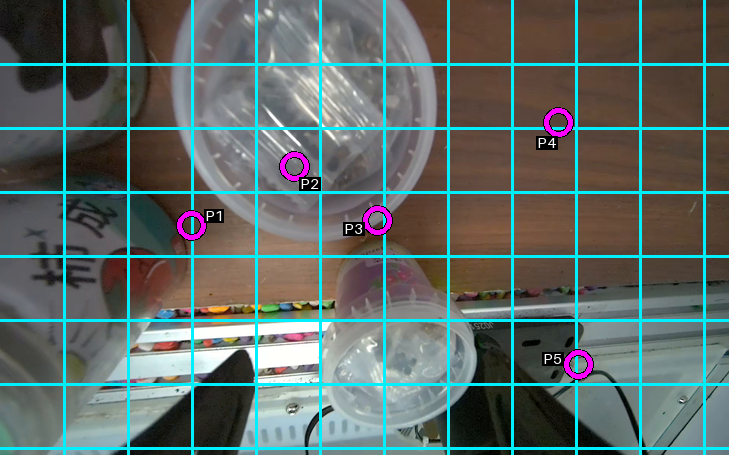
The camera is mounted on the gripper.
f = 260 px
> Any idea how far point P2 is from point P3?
The distance of point P2 from point P3 is about 3.0 centimeters.
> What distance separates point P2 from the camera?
Point P2 has a depth from the camera of 7.7 centimeters.
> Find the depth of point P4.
From the lens, point P4 is about 14.6 centimeters away.
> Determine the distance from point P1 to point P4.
The distance from point P1 to point P4 is 21.2 centimeters.
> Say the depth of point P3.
The range from the camera to point P3 is 8.2 centimeters.
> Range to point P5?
Looking through the camera, point P5 is about 22.9 centimeters away.
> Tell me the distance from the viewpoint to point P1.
Relative to the camera, point P1 sits at a depth of 13.8 centimeters.
